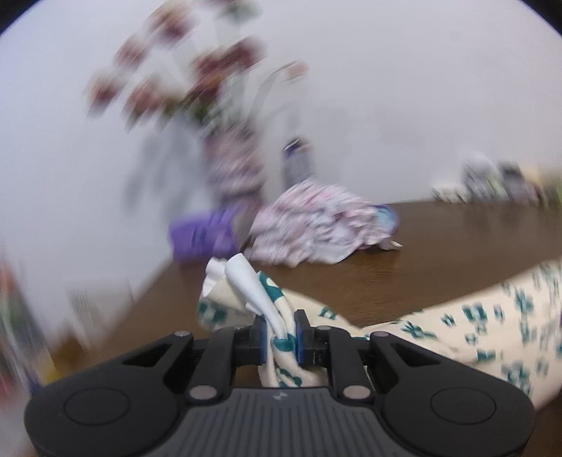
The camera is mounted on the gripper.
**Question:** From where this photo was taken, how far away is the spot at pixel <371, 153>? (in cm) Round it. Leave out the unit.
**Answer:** 62

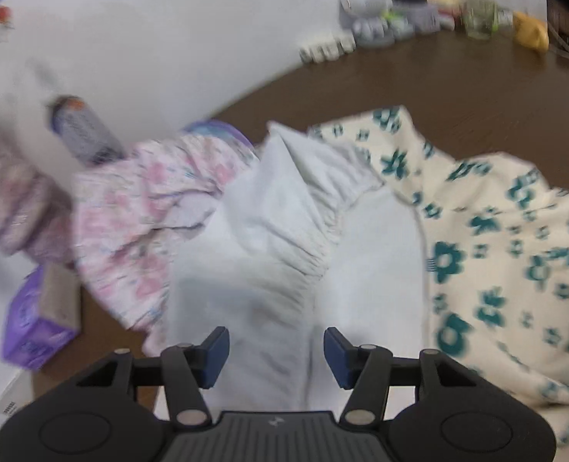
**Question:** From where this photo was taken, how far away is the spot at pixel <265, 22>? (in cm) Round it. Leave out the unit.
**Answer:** 41

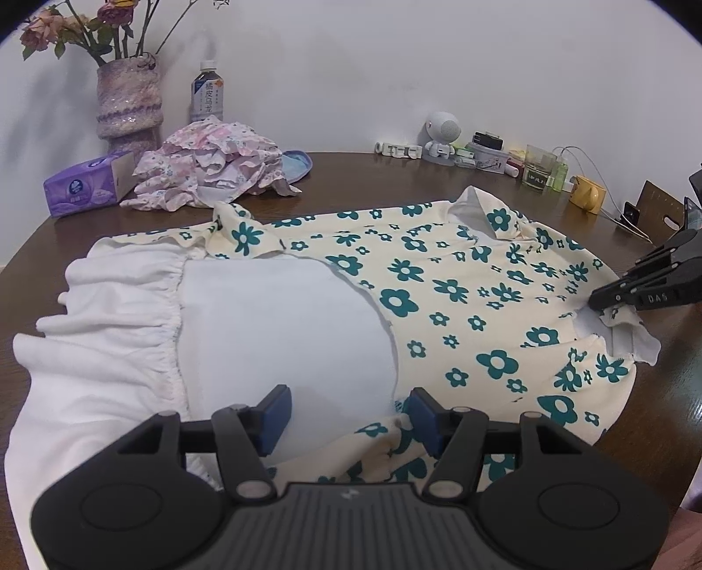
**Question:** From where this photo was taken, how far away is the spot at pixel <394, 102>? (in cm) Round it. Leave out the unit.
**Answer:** 64

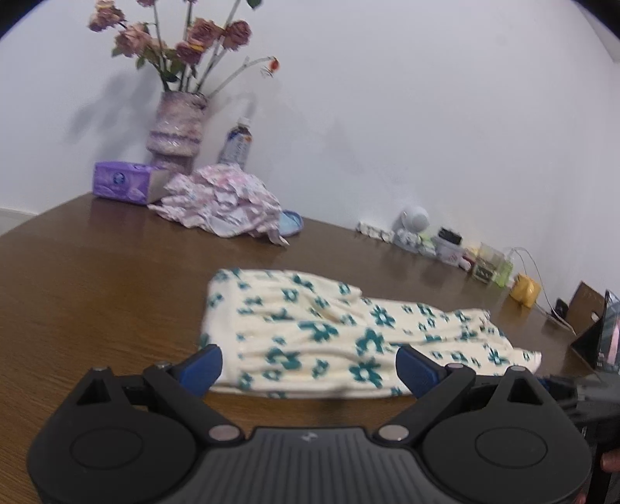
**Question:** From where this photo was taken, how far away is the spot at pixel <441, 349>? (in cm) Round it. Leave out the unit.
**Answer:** 29

